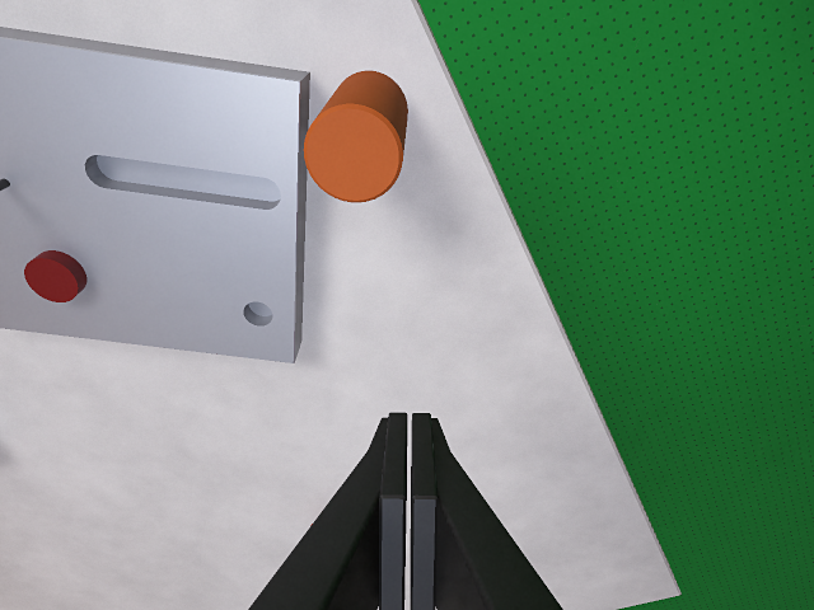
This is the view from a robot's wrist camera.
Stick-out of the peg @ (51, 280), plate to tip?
0.9cm.
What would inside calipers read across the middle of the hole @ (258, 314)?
1.6cm.
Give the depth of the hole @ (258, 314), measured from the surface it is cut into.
1.0cm.
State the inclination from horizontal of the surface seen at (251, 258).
0 deg.
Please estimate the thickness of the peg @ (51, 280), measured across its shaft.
2.6cm.
